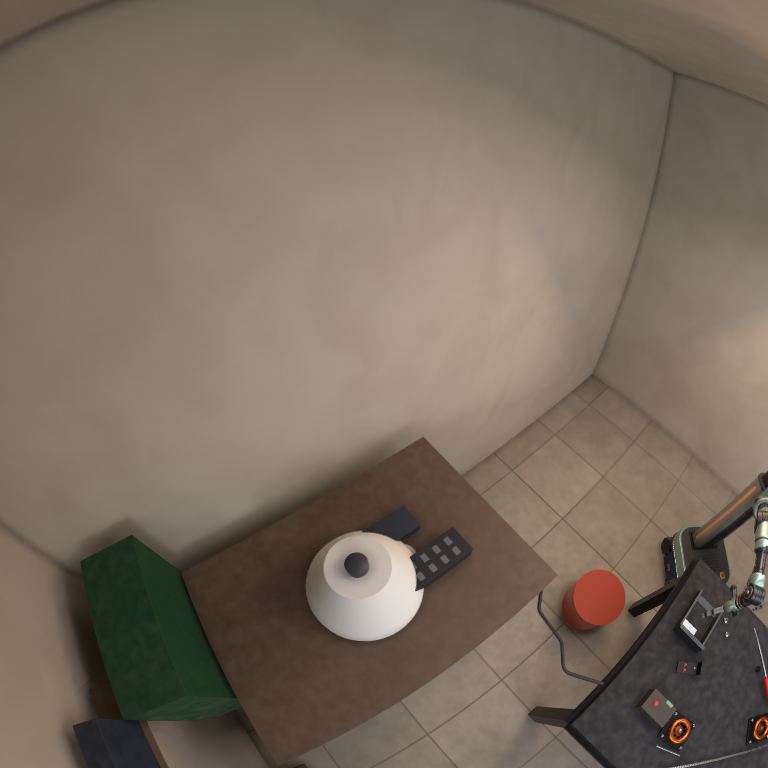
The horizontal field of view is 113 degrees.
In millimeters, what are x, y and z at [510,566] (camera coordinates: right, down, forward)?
(442, 637, 1203)

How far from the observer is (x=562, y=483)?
2.463 m

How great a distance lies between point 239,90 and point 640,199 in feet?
7.862

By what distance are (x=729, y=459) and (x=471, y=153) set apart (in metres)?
2.989

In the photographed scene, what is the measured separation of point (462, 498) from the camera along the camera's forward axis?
4.627 feet

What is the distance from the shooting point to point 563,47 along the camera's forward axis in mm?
923

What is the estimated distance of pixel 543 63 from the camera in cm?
93.8

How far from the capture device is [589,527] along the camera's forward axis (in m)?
2.206

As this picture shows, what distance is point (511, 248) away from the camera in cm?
144.1

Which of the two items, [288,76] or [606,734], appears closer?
[288,76]

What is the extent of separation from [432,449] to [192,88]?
4.797 feet

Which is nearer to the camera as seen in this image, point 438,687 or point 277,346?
point 277,346

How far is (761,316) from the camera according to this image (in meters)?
1.614

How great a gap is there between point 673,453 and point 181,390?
10.967 feet

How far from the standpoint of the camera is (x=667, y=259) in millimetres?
2098

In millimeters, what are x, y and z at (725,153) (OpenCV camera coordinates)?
(2030, -1370, 1365)

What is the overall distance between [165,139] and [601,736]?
2.243 meters

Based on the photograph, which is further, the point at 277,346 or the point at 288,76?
the point at 277,346

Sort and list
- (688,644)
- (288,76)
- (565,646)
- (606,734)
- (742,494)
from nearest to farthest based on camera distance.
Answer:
1. (288,76)
2. (606,734)
3. (688,644)
4. (742,494)
5. (565,646)

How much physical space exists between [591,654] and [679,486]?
148.4cm

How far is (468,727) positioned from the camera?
1.440 metres

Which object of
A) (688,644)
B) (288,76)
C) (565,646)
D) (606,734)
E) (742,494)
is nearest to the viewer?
(288,76)

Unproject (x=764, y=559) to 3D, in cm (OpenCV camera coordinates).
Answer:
(137.0, 63.2, 80.5)
